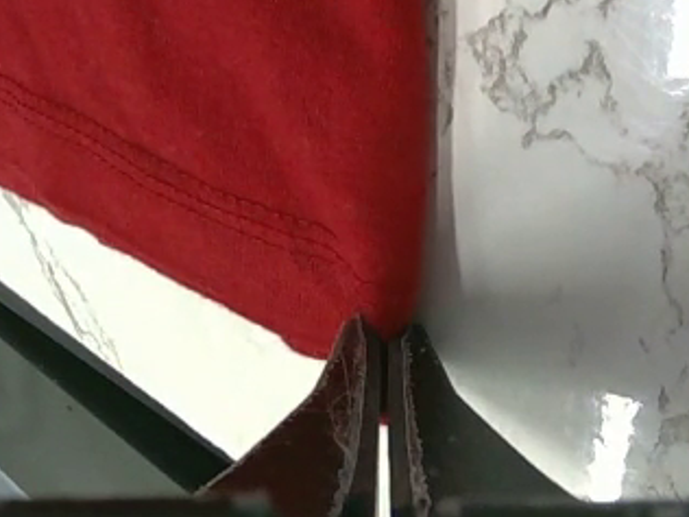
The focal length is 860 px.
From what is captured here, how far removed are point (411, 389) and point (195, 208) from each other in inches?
2.99

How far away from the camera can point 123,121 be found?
0.566 ft

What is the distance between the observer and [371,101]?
123 mm

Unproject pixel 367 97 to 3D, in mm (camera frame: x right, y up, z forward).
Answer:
(3, 23, 123)

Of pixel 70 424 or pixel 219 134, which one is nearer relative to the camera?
pixel 219 134

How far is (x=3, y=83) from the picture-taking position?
0.654 feet

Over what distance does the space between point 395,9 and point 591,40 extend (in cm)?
2.8

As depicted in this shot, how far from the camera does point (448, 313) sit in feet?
0.465

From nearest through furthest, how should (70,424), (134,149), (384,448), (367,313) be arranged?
(384,448) → (367,313) → (134,149) → (70,424)

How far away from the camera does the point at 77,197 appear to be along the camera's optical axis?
0.203 metres

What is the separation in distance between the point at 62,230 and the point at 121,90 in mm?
86

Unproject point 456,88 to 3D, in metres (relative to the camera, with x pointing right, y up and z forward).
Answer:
(0.016, 0.024, 0.117)

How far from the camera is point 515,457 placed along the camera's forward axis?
0.287 feet

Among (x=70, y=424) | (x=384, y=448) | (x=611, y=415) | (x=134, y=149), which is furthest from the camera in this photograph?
(x=70, y=424)

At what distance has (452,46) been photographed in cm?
11.4

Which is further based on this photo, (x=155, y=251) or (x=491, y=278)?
(x=155, y=251)

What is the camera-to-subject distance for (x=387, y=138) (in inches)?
4.91

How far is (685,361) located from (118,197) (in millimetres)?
125

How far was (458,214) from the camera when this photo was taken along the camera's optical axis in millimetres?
129

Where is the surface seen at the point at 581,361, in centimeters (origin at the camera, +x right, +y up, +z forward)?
(3.5, -1.5, 12.6)

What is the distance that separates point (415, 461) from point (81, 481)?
0.936 feet

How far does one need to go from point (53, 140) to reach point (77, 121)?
15mm

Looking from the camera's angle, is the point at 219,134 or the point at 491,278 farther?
the point at 219,134
